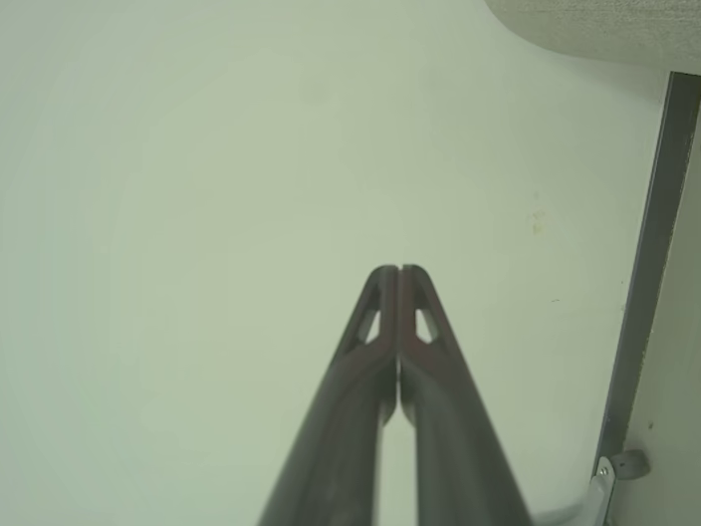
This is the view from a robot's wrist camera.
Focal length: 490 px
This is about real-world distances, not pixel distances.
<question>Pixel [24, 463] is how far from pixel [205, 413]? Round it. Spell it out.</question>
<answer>Twenty-eight centimetres</answer>
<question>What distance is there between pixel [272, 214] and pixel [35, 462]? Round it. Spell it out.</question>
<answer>Fifty-four centimetres</answer>
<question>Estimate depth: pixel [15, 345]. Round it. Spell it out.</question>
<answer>Sixty-nine centimetres</answer>
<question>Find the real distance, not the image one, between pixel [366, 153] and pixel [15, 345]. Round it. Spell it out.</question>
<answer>Fifty-two centimetres</answer>
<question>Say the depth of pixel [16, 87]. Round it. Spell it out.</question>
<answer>Fifty-five centimetres</answer>
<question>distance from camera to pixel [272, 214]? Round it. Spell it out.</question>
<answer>Sixty-three centimetres</answer>
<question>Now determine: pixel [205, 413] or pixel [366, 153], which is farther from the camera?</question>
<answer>Pixel [205, 413]</answer>
